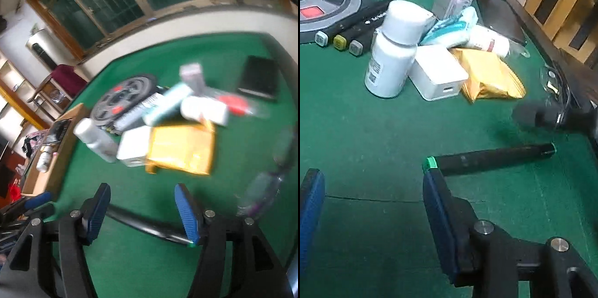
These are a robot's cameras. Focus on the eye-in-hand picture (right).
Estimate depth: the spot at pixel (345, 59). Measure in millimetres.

About 220 mm

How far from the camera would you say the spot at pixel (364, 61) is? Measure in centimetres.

About 22.8 cm

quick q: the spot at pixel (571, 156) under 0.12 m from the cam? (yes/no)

No

